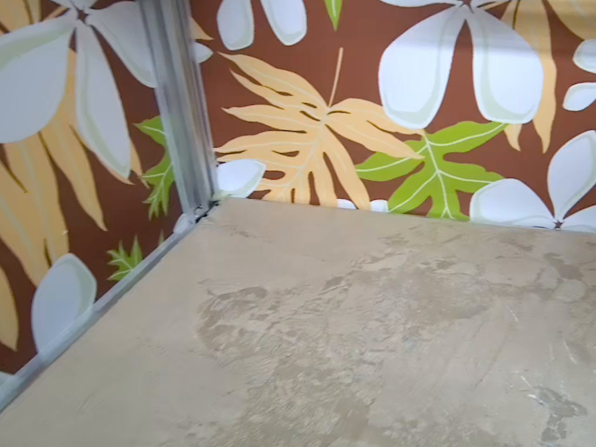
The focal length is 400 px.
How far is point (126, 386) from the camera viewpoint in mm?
290

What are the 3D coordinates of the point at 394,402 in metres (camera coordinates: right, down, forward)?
(0.064, 0.111, 0.248)

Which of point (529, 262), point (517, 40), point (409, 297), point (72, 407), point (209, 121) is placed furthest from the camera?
point (209, 121)

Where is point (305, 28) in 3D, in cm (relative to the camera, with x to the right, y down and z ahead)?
(1.5, -20.1, 46.6)

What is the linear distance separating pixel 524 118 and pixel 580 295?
20.8 cm

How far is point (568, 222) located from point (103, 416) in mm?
511

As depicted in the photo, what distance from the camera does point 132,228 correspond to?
489mm

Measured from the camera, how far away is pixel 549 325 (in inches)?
11.31

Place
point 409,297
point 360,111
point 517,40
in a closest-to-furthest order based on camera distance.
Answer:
point 409,297, point 517,40, point 360,111

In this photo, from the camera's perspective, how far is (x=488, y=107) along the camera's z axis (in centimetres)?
43.1

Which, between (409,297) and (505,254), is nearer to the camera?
(409,297)

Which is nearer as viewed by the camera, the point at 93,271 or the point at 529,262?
the point at 529,262

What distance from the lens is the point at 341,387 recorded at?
0.26m

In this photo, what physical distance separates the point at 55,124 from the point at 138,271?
0.16m

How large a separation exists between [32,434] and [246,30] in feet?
1.32

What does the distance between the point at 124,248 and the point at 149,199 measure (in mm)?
63

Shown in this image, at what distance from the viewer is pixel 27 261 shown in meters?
0.38

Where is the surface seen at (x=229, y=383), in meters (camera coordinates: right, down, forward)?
(-0.043, 0.103, 0.280)

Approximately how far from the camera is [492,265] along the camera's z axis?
0.37 meters

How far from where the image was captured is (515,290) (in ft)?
1.09

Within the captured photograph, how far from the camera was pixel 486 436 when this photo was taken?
216 mm

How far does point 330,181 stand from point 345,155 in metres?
0.04

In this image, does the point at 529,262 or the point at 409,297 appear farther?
the point at 529,262
